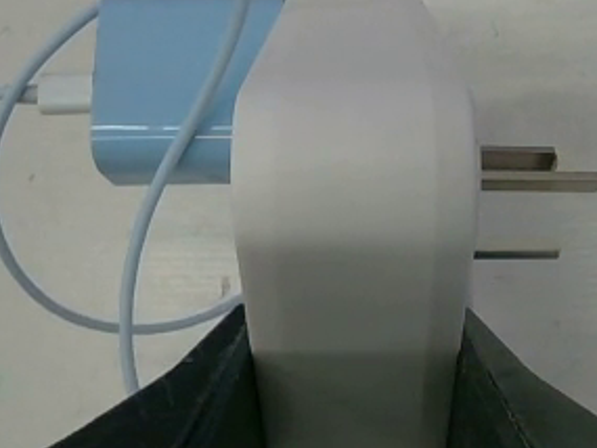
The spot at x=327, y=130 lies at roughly 9.9 centimetres from the camera.
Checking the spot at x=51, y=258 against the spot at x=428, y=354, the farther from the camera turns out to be the spot at x=51, y=258.
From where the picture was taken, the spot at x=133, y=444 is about 8.5 centimetres away.
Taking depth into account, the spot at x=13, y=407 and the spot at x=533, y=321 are 19.5 centimetres apart.
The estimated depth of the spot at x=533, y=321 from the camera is 24.3 centimetres.
